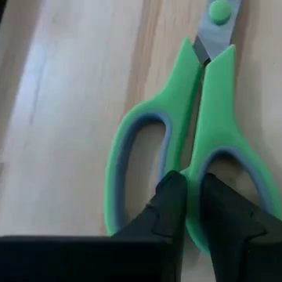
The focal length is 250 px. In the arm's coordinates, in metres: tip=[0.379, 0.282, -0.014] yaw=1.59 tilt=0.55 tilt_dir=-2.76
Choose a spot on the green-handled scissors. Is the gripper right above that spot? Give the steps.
Green-handled scissors: at (216, 114)
Going straight down, the gripper lands at: (198, 187)
Error right in the picture ≈ 0.010 m
Error up in the picture ≈ 0.027 m
Picture right, in the arm's axes = (cos(yaw), sin(yaw)) = (cos(1.59), sin(1.59)) = (-0.019, 1.000)
Picture up, in the arm's axes = (-sin(yaw), cos(yaw)) = (-1.000, -0.019)
Move = error right * picture right + error up * picture up = 0.010 * (-0.019, 1.000) + 0.027 * (-1.000, -0.019) = (-0.027, 0.009) m
New position = tip + move = (0.379, 0.282) + (-0.027, 0.009) = (0.352, 0.291) m
Distance to move = sqrt((-0.027)^2 + 0.009^2) = 0.028 m
Lined up (within 0.02 m)? 0.028 >= 0.02, so no
